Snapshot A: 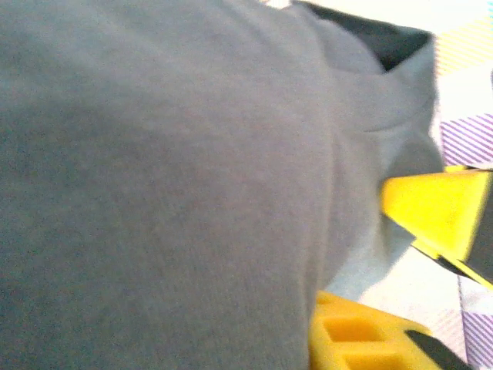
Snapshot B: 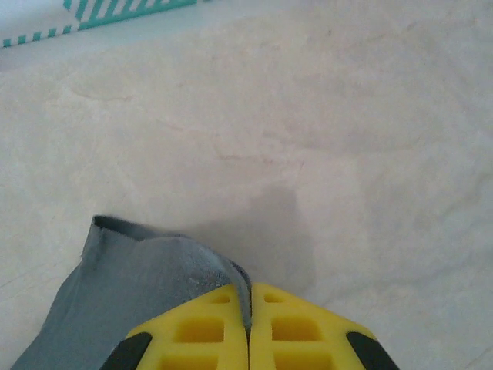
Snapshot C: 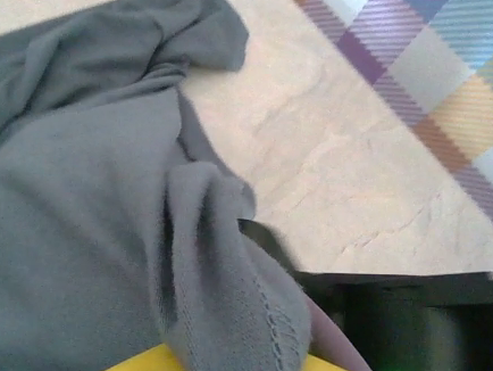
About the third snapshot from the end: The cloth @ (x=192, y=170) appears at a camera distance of 6.1 centimetres.
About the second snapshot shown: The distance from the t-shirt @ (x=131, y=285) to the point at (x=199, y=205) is 6.9 centimetres.
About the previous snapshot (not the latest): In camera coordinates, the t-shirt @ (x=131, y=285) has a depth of 19.7 centimetres.
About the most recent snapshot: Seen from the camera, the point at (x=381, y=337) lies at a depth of 16.4 centimetres.
